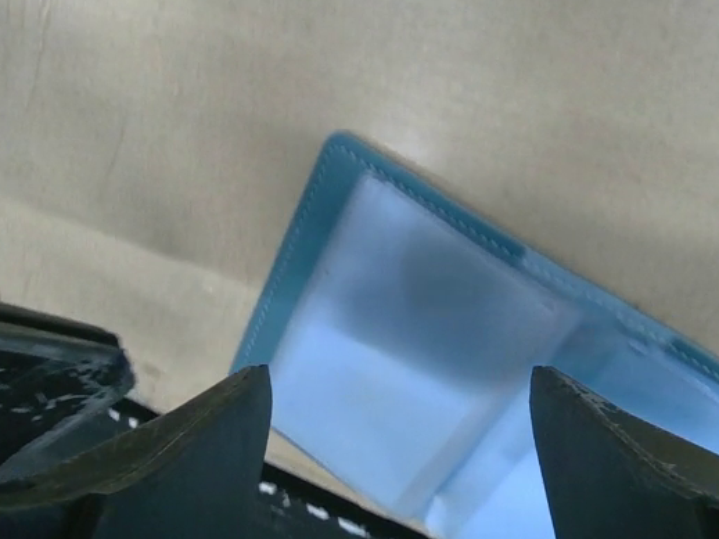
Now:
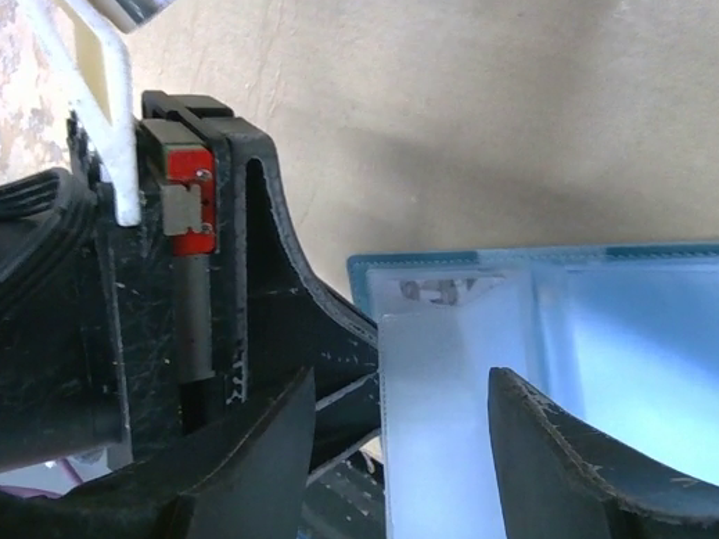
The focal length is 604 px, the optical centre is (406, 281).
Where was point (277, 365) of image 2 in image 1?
moved
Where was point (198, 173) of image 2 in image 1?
moved
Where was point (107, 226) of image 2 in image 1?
moved
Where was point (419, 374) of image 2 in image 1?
moved
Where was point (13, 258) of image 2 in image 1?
moved
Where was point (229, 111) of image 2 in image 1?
moved
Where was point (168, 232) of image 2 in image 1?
moved
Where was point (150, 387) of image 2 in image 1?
moved
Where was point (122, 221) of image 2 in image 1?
out of view
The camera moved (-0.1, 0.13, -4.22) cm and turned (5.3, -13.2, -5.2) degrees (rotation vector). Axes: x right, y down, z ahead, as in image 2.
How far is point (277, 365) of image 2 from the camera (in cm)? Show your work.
In image 1: it moved, so can't triangulate
Depth ≈ 15.8 cm
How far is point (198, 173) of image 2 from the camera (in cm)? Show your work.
In image 1: it moved, so can't triangulate
Depth ≈ 10.7 cm
